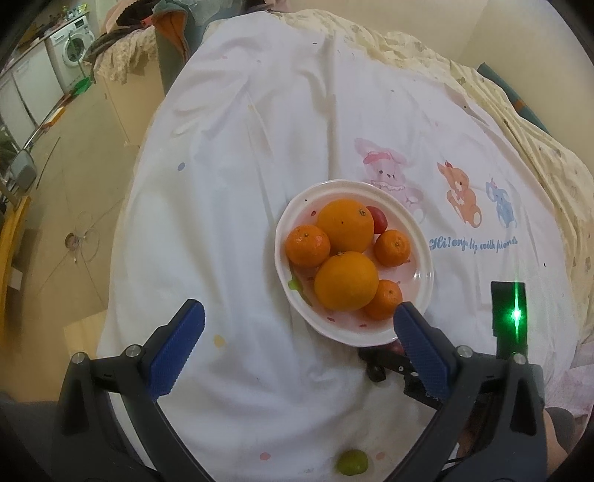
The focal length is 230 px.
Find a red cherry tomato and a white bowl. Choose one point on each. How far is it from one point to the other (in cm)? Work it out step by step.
Red cherry tomato: at (380, 223), depth: about 26.4 cm
White bowl: at (351, 328), depth: about 21.5 cm
Gap in the image plane: about 11.9 cm
Depth gap = 26.4 - 21.5 = 4.9 cm
Straight-line distance = sqrt(gap in the image plane^2 + depth gap^2) = sqrt(11.9^2 + 4.9^2) = 12.9 cm
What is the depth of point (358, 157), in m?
0.32
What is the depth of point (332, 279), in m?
0.20
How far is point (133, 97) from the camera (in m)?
0.49
